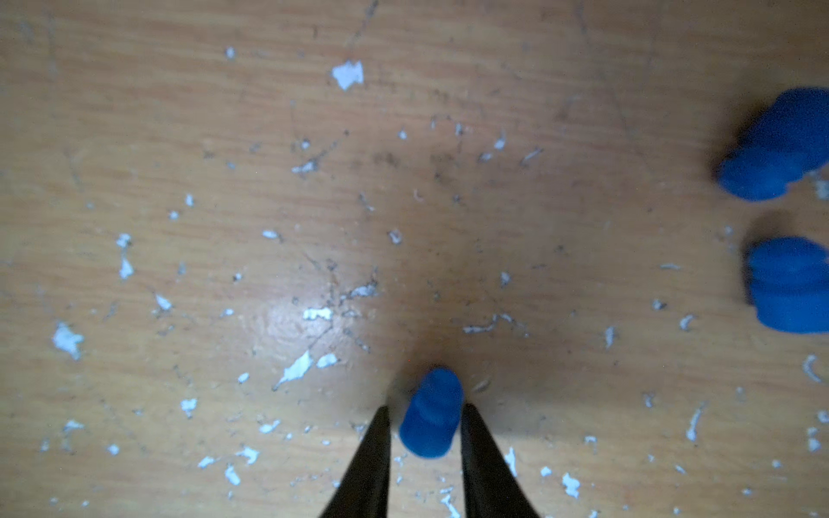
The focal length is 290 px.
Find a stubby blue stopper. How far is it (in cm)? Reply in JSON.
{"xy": [433, 414], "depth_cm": 8.3}
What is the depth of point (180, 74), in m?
0.071
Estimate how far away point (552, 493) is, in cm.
10.5
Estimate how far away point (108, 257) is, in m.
0.084
